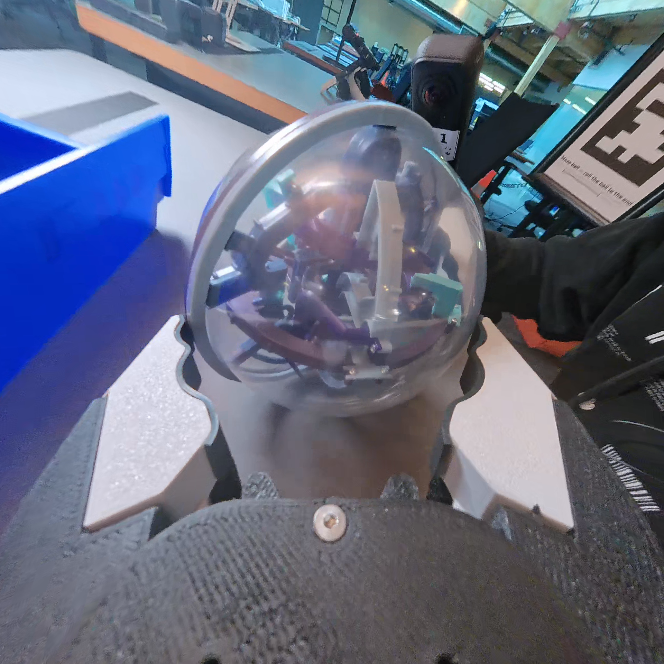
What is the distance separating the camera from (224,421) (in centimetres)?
18.2

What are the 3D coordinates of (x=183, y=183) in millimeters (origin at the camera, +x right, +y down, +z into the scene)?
(-187, -187, 350)

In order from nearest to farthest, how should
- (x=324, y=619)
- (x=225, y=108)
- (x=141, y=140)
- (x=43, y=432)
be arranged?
(x=324, y=619)
(x=43, y=432)
(x=141, y=140)
(x=225, y=108)

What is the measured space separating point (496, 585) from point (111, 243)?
0.271 m

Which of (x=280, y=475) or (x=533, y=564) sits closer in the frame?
(x=533, y=564)

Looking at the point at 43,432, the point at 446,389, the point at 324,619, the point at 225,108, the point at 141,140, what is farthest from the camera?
the point at 225,108

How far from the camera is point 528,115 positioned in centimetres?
89.6

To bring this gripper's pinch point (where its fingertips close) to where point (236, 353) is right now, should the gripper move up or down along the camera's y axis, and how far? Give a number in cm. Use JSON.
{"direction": "down", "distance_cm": 2.4}

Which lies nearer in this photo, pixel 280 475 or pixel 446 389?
pixel 280 475

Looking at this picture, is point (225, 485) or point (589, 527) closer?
point (589, 527)

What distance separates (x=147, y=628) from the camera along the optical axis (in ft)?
0.128

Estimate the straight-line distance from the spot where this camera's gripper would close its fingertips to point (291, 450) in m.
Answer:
0.102

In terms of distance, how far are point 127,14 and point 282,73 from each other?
0.413 m

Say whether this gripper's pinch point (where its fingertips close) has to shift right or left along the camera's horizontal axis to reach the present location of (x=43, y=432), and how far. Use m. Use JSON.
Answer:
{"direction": "left", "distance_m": 0.150}

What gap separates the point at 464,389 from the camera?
10.8 centimetres

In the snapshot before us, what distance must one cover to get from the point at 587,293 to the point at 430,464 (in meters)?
0.299

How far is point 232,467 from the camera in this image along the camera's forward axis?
0.164 metres

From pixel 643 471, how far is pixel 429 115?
32.8cm

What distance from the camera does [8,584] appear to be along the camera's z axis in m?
0.046

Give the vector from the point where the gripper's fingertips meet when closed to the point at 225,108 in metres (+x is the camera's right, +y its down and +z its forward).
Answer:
(-0.226, -0.460, 0.439)

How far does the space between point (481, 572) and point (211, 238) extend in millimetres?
112

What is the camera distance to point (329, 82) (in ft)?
2.767

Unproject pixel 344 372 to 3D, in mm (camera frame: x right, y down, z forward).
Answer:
(5, 17, 119)

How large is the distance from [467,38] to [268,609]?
28.4 centimetres

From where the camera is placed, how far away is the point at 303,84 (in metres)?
0.818

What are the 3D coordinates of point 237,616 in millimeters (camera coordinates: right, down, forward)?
(-14, 41, 40)

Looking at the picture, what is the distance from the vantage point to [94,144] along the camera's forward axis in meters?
0.153
